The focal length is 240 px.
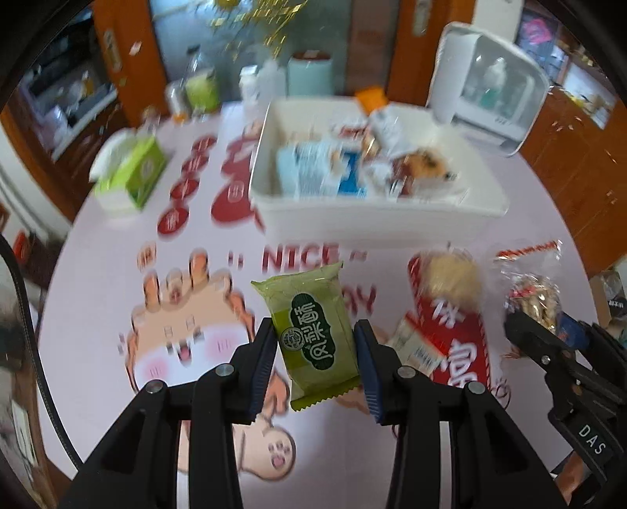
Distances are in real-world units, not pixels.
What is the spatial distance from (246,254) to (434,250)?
24.4 cm

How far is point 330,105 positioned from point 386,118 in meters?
0.09

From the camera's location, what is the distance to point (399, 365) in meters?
0.08

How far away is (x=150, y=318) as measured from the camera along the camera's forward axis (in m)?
0.24

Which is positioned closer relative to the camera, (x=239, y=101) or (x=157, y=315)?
(x=157, y=315)

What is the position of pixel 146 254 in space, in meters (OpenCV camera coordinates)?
(-0.237, -0.016, 0.287)

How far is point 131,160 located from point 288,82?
362mm

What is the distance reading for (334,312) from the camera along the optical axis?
11.1cm

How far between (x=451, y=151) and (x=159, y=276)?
1.613 ft

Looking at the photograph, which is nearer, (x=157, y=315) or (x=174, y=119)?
(x=157, y=315)

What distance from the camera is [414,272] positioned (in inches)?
10.96

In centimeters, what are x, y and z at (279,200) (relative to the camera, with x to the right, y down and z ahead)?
(-2.9, -5.9, 21.3)

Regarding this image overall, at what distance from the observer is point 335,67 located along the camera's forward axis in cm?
47.5

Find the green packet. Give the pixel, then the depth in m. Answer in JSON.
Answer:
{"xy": [318, 333], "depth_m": 0.110}

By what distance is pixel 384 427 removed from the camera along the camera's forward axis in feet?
0.64

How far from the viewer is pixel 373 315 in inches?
9.98

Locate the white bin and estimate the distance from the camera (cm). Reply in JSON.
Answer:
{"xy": [392, 213], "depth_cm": 23.4}

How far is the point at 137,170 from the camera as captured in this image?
0.30m

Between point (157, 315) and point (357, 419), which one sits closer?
point (357, 419)
